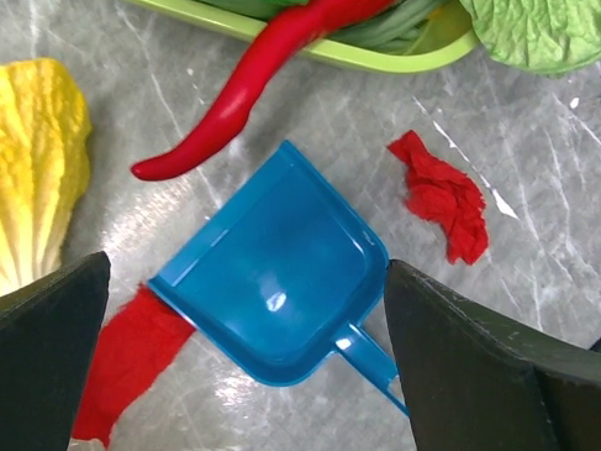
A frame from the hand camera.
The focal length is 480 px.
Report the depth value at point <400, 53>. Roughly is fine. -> 29 cm
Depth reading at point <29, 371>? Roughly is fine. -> 9 cm
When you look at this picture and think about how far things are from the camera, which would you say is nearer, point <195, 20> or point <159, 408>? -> point <195, 20>
